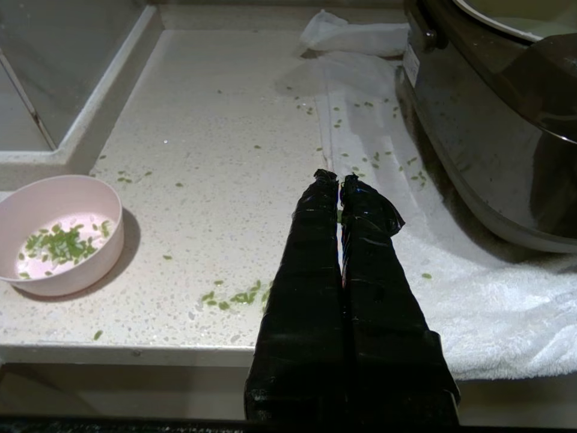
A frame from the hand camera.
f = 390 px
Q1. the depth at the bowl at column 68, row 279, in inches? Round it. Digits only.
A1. 13

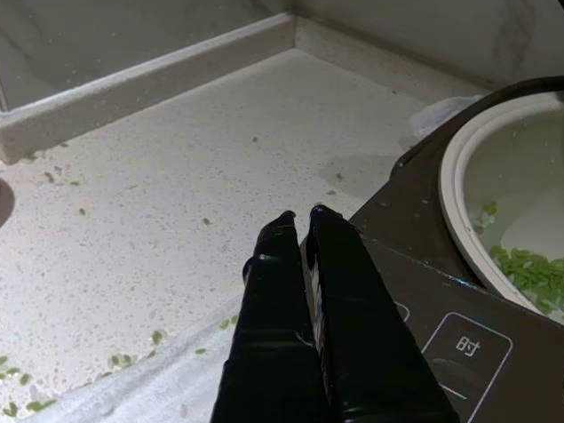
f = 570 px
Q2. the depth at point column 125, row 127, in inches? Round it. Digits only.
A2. 23

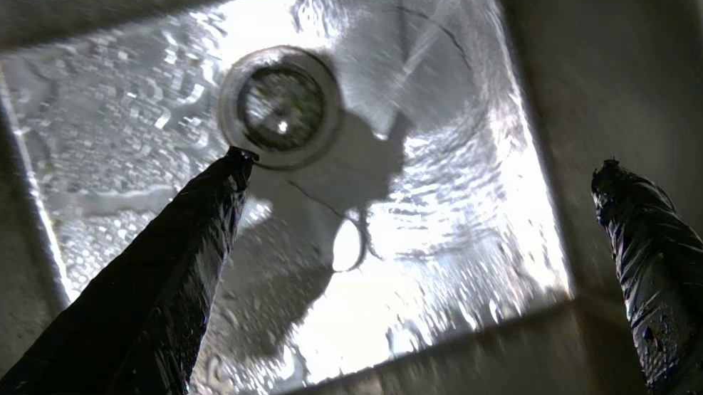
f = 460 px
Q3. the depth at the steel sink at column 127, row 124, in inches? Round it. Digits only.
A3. 17

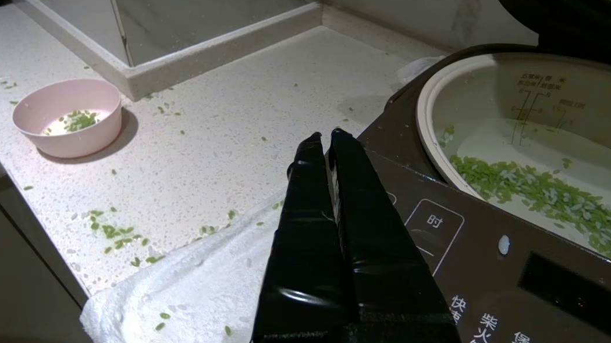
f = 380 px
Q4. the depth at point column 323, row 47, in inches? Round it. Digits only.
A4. 27

